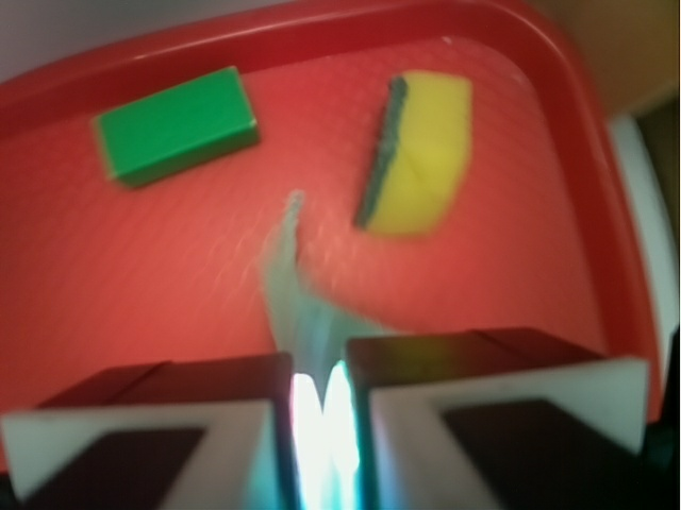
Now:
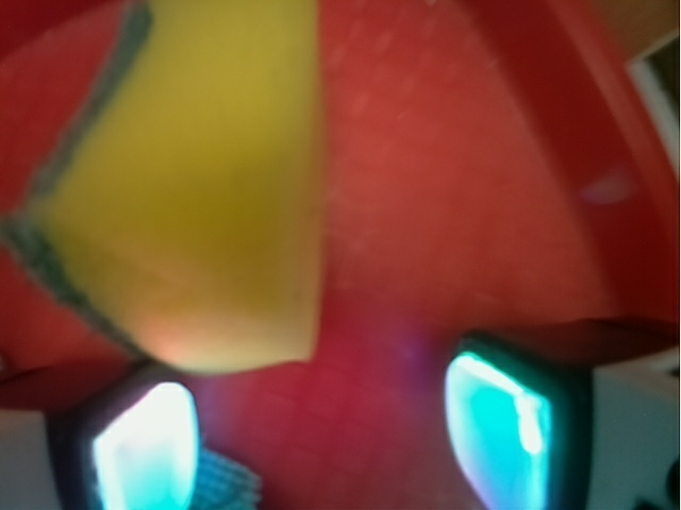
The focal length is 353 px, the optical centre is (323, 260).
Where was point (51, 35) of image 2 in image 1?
[340, 66]
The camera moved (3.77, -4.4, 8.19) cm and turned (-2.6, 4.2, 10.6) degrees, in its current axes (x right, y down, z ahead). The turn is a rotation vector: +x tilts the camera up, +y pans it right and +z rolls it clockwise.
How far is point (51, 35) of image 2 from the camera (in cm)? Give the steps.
In image 1: (340, 66)
Lens distortion: too large to triangulate
Estimated depth: about 6.6 cm
